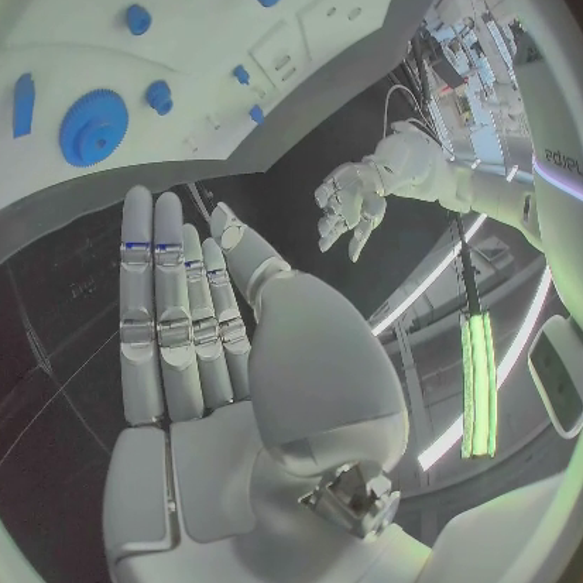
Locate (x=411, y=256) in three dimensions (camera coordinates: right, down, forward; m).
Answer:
(0.960, -0.217, 1.358)

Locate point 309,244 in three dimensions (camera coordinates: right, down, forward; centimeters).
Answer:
(12.1, -24.1, 122.4)

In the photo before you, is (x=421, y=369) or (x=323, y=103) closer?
(x=323, y=103)

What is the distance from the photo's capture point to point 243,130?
30.3 cm

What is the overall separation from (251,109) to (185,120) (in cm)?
12.7

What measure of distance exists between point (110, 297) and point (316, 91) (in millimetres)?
800

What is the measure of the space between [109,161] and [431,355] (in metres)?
3.49

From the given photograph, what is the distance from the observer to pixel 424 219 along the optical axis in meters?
1.27

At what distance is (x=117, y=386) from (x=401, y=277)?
1782 mm

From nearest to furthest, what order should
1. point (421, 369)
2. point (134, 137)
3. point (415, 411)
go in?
point (134, 137) → point (415, 411) → point (421, 369)

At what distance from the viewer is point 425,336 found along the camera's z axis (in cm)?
270.5

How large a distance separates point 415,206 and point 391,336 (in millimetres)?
2023

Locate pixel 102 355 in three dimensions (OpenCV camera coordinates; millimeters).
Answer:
(-619, 177, 419)

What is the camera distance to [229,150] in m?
0.34

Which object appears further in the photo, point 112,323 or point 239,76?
point 112,323

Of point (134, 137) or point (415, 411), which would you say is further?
point (415, 411)

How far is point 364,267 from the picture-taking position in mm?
1335

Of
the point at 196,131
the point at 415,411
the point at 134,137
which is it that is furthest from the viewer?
the point at 415,411

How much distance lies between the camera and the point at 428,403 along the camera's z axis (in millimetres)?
2228

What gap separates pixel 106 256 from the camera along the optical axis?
47.1 cm

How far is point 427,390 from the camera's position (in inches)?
91.16

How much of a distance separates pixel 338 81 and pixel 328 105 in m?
0.13

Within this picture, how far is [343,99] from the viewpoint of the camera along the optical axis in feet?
1.61
